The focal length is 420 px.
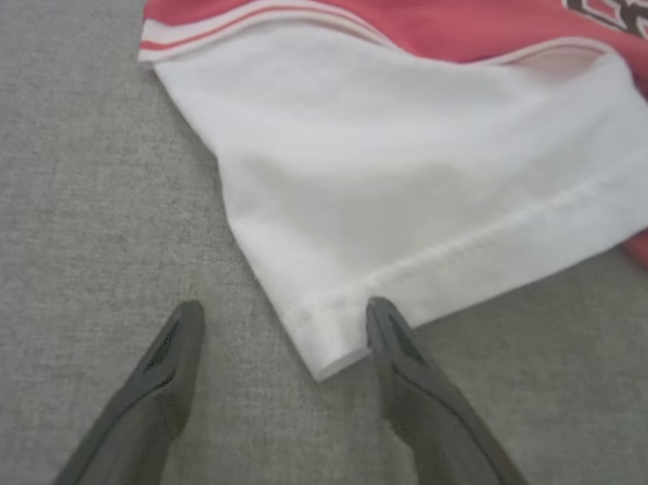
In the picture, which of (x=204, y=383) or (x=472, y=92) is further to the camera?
(x=472, y=92)

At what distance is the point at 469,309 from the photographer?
11.5cm

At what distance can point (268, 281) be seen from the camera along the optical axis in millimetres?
105

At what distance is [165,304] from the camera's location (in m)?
0.098

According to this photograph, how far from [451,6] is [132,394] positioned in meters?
0.148

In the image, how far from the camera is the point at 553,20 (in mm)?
141

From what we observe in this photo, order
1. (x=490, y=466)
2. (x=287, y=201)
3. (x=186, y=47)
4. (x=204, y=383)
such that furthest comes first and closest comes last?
(x=186, y=47) > (x=287, y=201) > (x=204, y=383) > (x=490, y=466)

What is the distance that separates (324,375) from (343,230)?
0.037 m

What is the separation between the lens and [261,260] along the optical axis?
107 millimetres

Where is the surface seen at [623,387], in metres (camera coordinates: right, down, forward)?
(0.078, 0.038, 0.113)

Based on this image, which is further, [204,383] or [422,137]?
[422,137]

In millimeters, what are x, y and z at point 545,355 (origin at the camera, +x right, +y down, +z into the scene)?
(58, 30, 112)

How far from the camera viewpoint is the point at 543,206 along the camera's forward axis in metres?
0.113

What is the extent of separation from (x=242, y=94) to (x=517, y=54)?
0.082 metres

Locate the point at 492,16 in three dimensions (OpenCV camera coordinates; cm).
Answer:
(5.3, -7.1, 14.1)

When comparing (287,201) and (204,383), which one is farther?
(287,201)

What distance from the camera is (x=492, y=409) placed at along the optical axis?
102mm

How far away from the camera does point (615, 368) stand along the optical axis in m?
0.115

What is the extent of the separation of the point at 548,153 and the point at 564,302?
42mm

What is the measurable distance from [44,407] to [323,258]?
7.2 centimetres

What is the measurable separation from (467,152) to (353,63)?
0.142 ft

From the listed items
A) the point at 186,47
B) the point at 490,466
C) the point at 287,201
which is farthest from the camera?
the point at 186,47

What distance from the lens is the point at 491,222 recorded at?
0.364 ft
